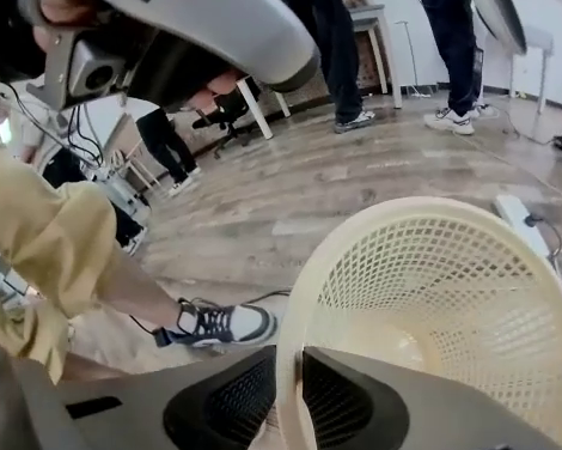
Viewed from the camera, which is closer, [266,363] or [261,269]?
[266,363]

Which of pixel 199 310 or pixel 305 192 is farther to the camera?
pixel 305 192

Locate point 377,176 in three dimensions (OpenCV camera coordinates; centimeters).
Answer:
(36.5, -19.7, 64.0)

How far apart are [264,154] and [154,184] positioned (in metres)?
2.969

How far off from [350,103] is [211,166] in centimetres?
148.0

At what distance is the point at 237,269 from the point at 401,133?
3.463ft

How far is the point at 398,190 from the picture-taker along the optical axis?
540mm

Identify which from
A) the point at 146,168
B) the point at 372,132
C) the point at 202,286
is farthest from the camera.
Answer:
the point at 146,168

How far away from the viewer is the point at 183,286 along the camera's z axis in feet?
2.196

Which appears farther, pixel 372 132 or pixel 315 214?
pixel 372 132

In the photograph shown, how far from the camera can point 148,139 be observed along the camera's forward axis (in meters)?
1.546

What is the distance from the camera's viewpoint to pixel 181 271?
761mm

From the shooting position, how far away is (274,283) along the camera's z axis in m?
0.490

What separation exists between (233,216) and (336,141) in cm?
72.6

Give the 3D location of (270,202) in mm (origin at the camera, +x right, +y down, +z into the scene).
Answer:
(-46, -100, 811)

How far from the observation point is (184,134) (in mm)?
2489

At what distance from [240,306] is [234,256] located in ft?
0.832

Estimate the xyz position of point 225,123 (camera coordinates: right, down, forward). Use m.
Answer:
(-0.615, -1.137, 1.898)

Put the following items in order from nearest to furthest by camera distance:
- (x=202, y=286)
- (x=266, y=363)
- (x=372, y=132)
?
(x=266, y=363) → (x=202, y=286) → (x=372, y=132)

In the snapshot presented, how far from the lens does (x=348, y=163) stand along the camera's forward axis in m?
0.789

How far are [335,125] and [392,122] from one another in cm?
36.4

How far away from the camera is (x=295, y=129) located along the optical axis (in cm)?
151.2

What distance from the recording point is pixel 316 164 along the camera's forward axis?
2.946ft
